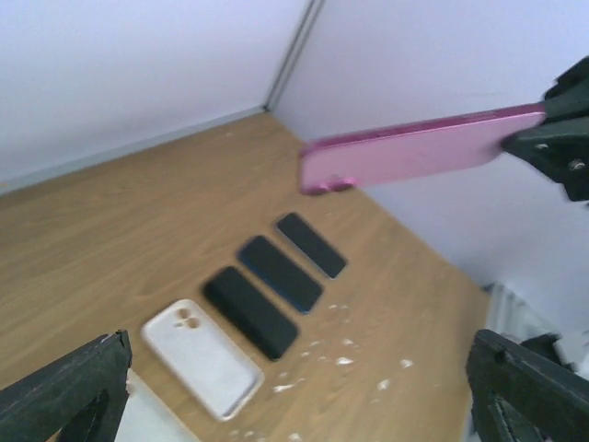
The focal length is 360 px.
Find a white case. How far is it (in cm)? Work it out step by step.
Location: (209, 364)
Edges: (160, 313), (246, 402)
Span in the image = sqrt((246 - 160)^2 + (402 - 313)^2) = 124 px
Real span: about 15.3 cm
Depth = focal length * real span / span in the image = 360 * 15.3 / 124 = 44.4 cm
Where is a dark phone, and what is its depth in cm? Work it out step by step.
Location: (291, 226)
Edges: (283, 217), (340, 271)
Span in the image = sqrt((340 - 283)^2 + (271 - 217)^2) = 79 px
Real span: about 14.3 cm
Depth = focal length * real span / span in the image = 360 * 14.3 / 79 = 65.2 cm
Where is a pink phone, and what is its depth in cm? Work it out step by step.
Location: (338, 163)
Edges: (300, 170), (517, 131)
Span in the image = sqrt((517 - 300)^2 + (170 - 131)^2) = 220 px
Real span: about 13.5 cm
Depth = focal length * real span / span in the image = 360 * 13.5 / 220 = 22.1 cm
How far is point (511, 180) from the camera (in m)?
0.746
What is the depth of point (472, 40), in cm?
68.3
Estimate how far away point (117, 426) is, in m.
0.090
